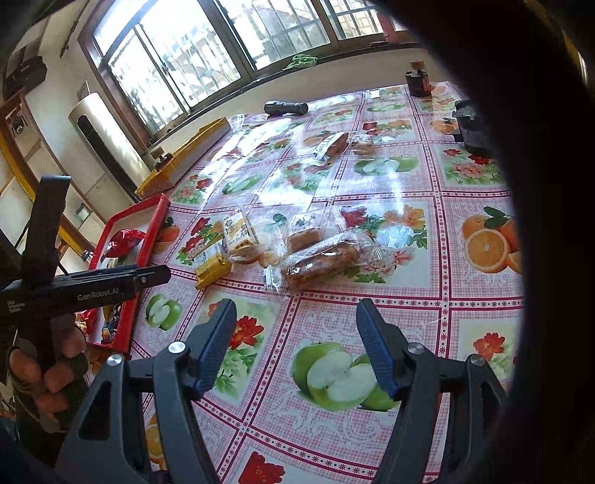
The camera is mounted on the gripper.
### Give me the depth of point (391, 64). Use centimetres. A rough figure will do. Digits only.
82

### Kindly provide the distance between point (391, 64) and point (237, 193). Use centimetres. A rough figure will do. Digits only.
112

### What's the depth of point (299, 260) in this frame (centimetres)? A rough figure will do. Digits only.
19

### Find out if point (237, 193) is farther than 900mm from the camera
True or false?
false

